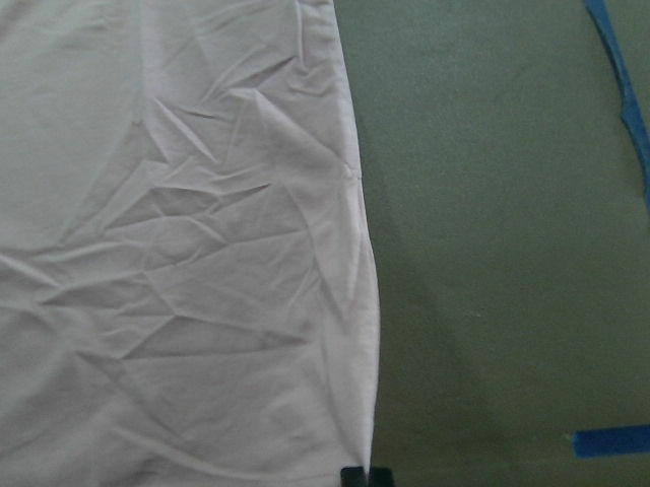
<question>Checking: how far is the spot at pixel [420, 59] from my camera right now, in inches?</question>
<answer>Roughly 9.8 inches</answer>
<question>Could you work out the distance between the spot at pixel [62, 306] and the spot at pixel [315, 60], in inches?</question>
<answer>Roughly 7.1 inches</answer>
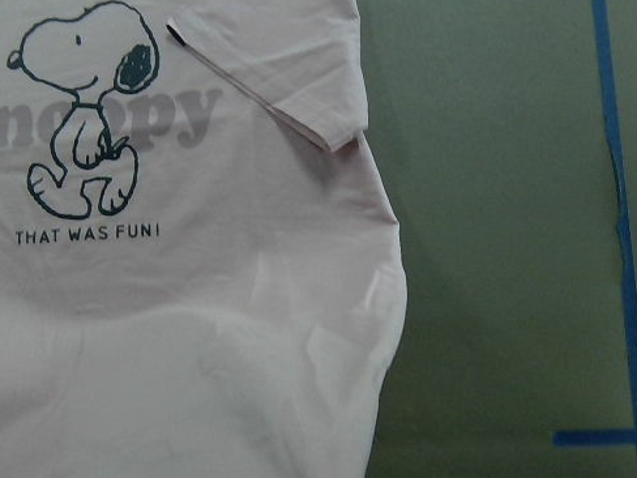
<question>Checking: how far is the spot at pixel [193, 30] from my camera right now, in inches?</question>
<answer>Roughly 17.8 inches</answer>
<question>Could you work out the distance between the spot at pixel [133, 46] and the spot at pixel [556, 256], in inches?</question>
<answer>Roughly 13.6 inches</answer>
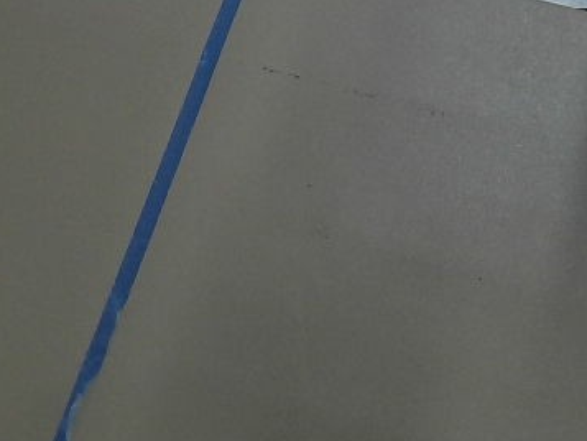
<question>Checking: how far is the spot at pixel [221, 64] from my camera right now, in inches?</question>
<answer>Roughly 16.6 inches</answer>
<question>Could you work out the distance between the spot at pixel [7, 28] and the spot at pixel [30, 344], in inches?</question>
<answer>Roughly 7.1 inches</answer>
